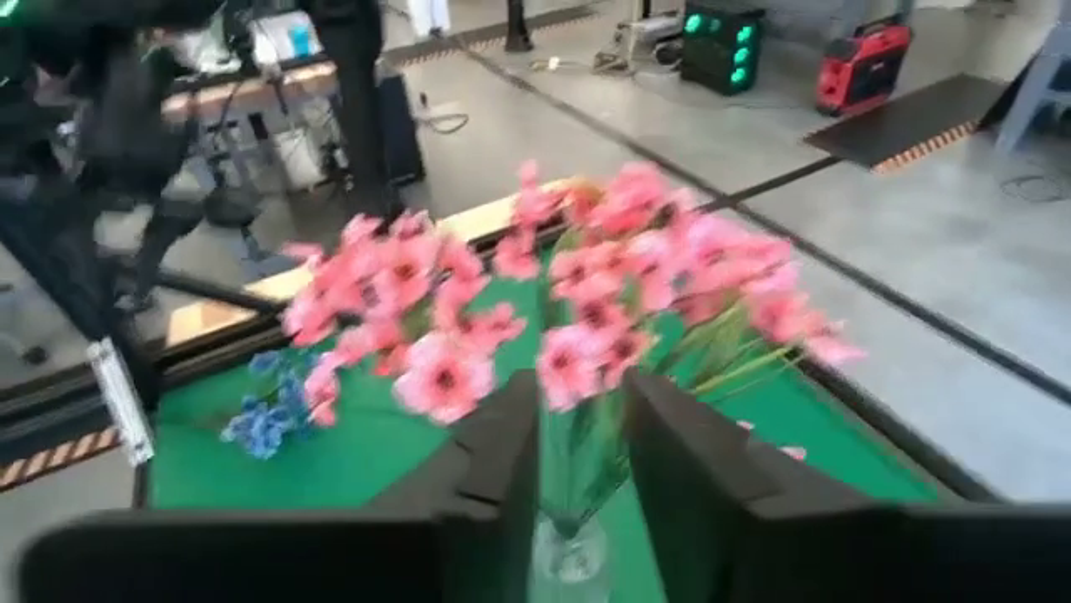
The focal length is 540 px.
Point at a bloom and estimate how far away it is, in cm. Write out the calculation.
Pixel: (447, 377)
Edge pixels: (425, 414), (462, 348)
Apparent size = √((462 - 425)² + (414 - 348)²) = 76 px
True size ≈ 3.0 cm
Distance from the camera = focal length × true size / apparent size = 540 × 3.0 / 76 = 21.3 cm
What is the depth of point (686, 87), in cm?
357.0
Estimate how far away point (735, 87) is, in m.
3.359
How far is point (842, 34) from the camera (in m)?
2.969
